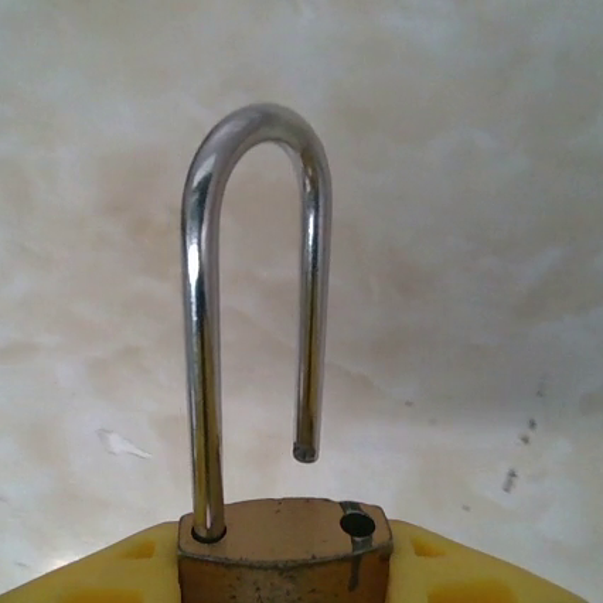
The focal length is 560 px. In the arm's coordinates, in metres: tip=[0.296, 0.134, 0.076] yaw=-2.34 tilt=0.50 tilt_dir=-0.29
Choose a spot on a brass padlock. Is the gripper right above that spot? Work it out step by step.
Brass padlock: at (283, 579)
Going straight down, the gripper lands at: (264, 556)
Gap right in the picture: about 0.006 m
Gap up in the picture: about 0.005 m, ignoring height (the point only appears below the landing spot because of the viewpoint)
Picture right, in the arm's axes = (cos(yaw), sin(yaw)) = (cos(-2.34), sin(-2.34)) = (-0.696, -0.718)
Picture up, in the arm's axes = (-sin(yaw), cos(yaw)) = (0.718, -0.696)
Move = gap right * picture right + gap up * picture up = 0.006 * (-0.696, -0.718) + 0.005 * (0.718, -0.696) = (-0.001, -0.008) m
New position = tip + move = (0.296, 0.134) + (-0.001, -0.008) = (0.295, 0.126) m
Length of the move = sqrt((-0.001)^2 + (-0.008)^2) = 0.008 m
Lined up (within 0.02 m)? 0.008 < 0.02, so yes
